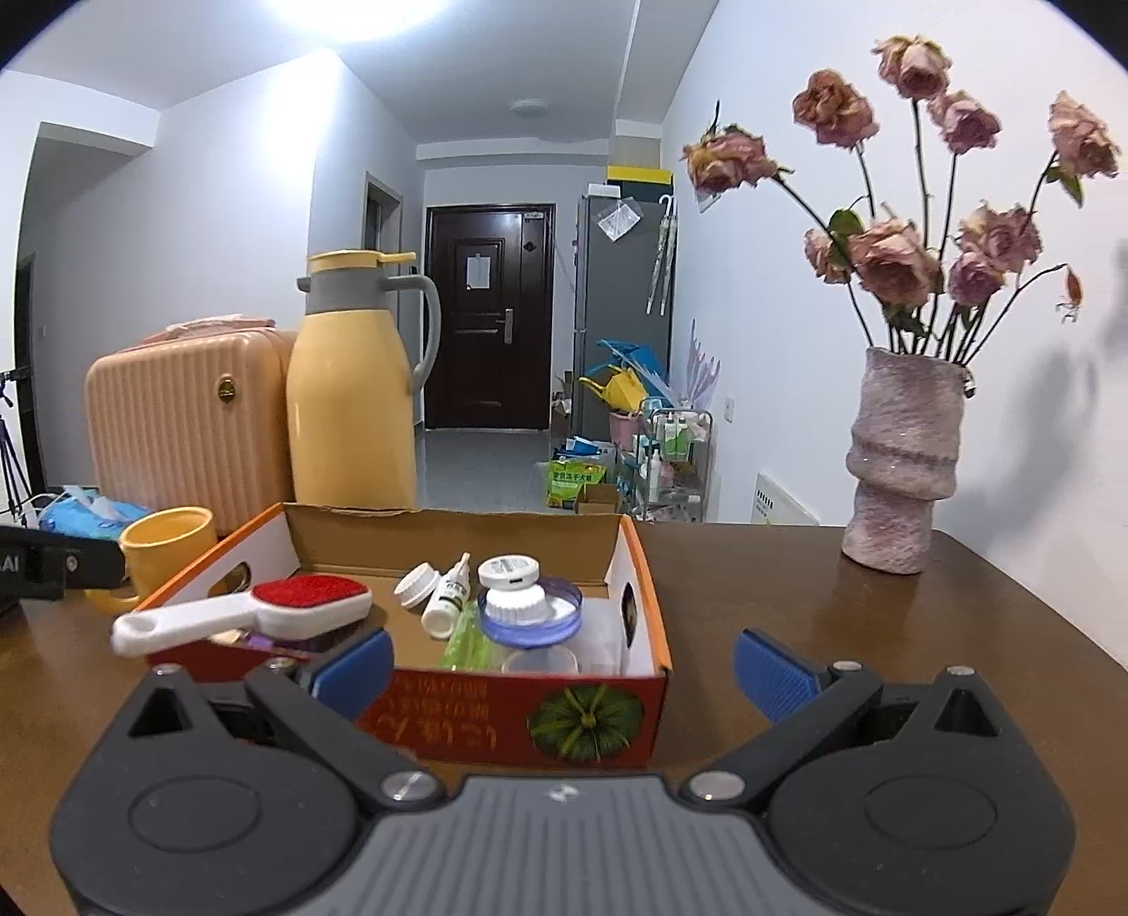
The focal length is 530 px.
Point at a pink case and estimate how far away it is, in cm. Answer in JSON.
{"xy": [184, 416], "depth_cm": 46.0}
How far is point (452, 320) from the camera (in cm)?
452.9
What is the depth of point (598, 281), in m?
2.82
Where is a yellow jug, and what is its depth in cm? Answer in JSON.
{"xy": [350, 395], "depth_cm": 47.5}
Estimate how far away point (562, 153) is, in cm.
379.3
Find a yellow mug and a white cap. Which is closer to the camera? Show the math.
Yellow mug: at (166, 547), depth ≈ 34.1 cm
White cap: at (417, 585), depth ≈ 40.7 cm
Depths: 34.1 < 40.7
Answer: yellow mug
